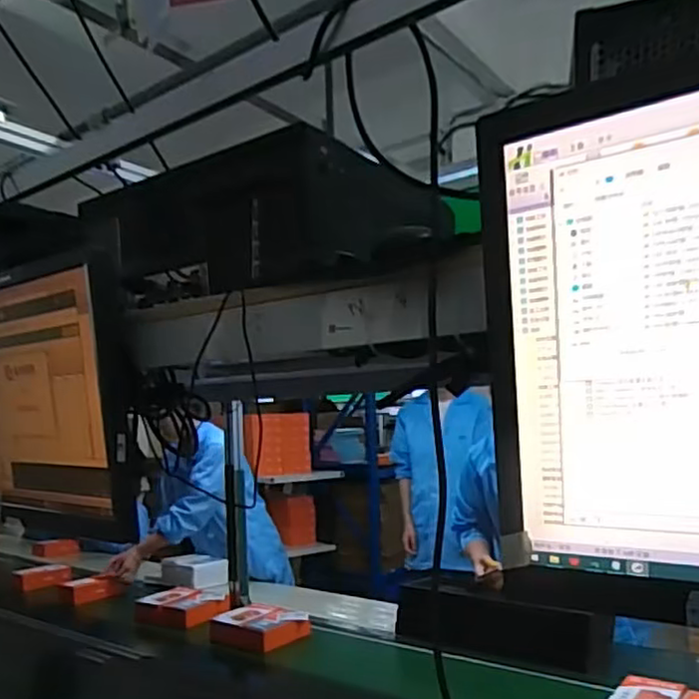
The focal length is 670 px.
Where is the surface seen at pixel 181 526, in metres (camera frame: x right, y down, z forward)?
(-0.568, 0.597, 2.166)

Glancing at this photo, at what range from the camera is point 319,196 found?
80.3cm

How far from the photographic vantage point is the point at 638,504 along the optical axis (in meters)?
0.420

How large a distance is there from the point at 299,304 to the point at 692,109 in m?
0.337

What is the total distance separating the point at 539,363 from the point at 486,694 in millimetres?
1264

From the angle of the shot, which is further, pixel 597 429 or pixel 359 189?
pixel 359 189

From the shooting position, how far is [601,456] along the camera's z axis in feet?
1.412

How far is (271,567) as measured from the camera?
226.6 centimetres

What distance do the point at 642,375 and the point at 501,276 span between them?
4.17 inches

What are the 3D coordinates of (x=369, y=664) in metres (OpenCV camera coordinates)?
(0.055, 0.825, 1.644)

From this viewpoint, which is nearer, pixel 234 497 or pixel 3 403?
pixel 3 403

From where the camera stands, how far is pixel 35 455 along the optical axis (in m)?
0.811

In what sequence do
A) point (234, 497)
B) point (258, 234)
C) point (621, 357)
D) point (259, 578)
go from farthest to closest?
point (259, 578), point (234, 497), point (258, 234), point (621, 357)

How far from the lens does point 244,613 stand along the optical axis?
1.650 m

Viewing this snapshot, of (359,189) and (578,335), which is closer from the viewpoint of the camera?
(578,335)

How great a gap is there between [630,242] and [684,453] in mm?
126

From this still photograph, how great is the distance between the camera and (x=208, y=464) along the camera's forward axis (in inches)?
87.98

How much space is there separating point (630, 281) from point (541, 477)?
5.17 inches

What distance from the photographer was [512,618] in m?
1.535

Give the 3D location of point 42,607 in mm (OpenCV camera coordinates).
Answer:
(-1069, 886, 2138)

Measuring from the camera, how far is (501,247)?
0.453 metres

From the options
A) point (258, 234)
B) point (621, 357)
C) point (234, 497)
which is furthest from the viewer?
point (234, 497)

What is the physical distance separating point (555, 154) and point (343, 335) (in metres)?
0.231
